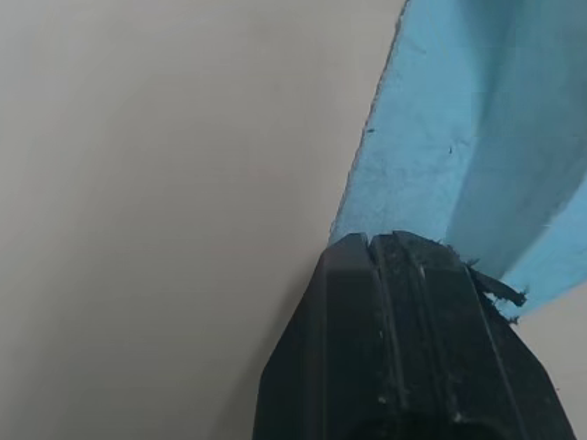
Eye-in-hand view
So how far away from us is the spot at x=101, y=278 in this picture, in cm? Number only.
9.6

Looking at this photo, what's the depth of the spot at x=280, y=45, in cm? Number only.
11.3

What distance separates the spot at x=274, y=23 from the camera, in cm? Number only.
11.5

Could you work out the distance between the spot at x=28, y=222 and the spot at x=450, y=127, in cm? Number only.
7.9

